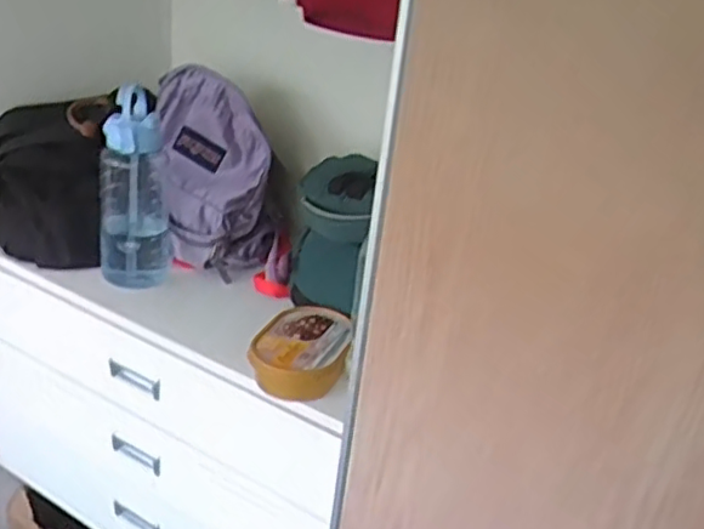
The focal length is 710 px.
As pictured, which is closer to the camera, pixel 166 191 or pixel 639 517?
pixel 639 517

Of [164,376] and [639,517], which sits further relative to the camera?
[164,376]

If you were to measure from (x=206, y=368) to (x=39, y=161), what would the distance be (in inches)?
18.77

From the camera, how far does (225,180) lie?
1.25 metres

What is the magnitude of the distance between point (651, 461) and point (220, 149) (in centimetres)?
86.4

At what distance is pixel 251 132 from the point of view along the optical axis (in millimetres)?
1242

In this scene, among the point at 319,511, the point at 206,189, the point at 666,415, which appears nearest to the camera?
the point at 666,415

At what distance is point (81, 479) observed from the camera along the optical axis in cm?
131.2

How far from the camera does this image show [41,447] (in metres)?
1.35

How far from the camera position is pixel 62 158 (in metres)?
1.20

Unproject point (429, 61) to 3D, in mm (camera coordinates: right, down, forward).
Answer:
(72, -190, 659)

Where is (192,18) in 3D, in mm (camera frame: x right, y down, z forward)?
(-320, -493, 1419)

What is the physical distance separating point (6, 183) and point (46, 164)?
7.6 cm

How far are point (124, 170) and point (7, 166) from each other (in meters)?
0.22

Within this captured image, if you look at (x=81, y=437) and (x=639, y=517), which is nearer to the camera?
(x=639, y=517)

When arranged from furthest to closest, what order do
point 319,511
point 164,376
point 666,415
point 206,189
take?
point 206,189
point 164,376
point 319,511
point 666,415

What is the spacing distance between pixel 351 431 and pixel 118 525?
2.106ft

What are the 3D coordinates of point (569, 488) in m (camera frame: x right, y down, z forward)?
(0.221, 0.227, 0.718)

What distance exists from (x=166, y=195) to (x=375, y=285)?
0.55 metres

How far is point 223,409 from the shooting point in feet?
3.42

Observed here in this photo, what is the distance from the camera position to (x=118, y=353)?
1144 millimetres

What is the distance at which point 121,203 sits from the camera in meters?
1.16

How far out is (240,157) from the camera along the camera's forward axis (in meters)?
1.25
